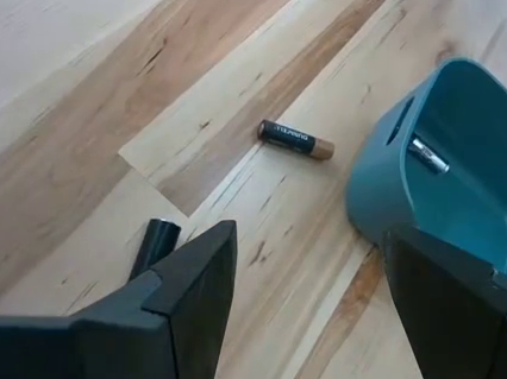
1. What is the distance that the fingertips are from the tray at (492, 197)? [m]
0.210 meters.
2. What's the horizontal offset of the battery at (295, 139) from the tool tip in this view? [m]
Left: 0.002 meters.
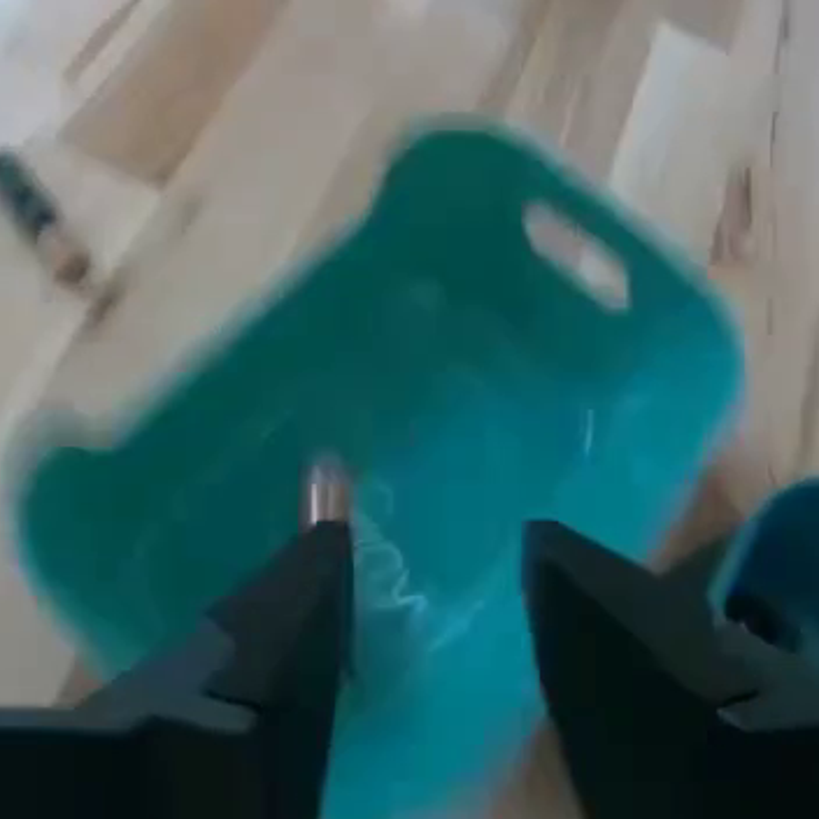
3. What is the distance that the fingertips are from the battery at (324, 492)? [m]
0.103 meters.
